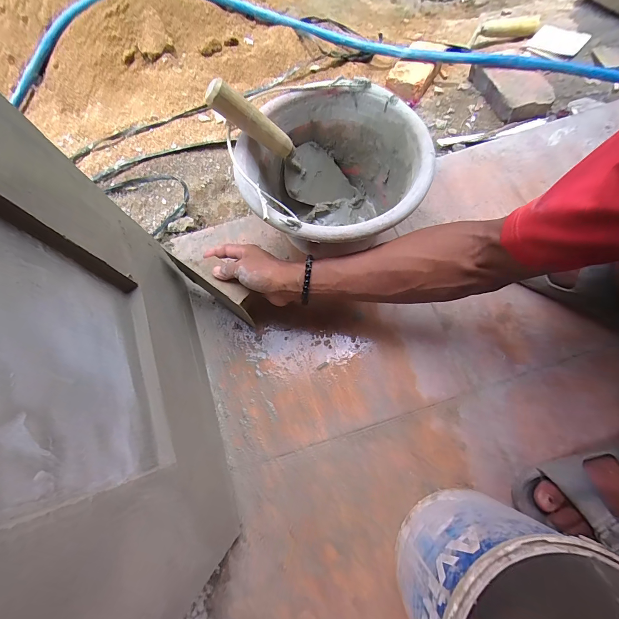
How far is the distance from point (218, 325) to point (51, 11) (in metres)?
0.742

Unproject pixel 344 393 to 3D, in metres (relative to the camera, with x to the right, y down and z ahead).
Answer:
(0.051, 0.121, 0.466)

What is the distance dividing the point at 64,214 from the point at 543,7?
1194 mm

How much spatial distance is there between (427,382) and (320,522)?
234 mm

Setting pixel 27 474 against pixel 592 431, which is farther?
pixel 592 431

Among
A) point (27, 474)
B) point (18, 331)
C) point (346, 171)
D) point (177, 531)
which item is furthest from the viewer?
point (346, 171)

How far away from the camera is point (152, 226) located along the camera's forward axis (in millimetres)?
599

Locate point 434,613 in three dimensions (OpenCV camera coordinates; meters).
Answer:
(0.101, 0.247, 0.262)

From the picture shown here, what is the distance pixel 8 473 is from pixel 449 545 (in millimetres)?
343

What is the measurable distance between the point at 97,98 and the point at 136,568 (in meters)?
0.817

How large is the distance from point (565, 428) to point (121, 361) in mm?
549

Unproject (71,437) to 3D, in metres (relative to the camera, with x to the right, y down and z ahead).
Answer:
(-0.166, 0.089, 0.225)

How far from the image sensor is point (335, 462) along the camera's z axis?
0.438m

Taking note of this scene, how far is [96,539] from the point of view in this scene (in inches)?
7.82

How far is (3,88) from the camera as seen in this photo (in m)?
0.737

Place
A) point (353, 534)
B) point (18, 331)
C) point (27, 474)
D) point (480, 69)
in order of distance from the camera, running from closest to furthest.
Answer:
1. point (27, 474)
2. point (18, 331)
3. point (353, 534)
4. point (480, 69)

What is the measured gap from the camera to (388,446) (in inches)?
17.31

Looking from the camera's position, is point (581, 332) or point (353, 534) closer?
point (353, 534)

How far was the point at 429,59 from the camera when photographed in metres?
0.677

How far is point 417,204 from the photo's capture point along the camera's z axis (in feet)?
1.252

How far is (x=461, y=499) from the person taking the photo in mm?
368

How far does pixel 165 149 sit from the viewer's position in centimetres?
61.3

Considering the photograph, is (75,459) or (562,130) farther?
(562,130)
